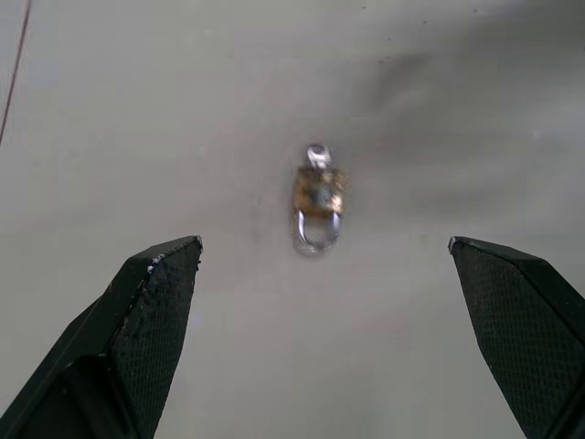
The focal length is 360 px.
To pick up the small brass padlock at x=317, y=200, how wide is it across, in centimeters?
The span of the small brass padlock at x=317, y=200 from edge to edge is 2 cm.
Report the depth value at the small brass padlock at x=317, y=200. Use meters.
The range from the camera to the small brass padlock at x=317, y=200 is 0.17 m.
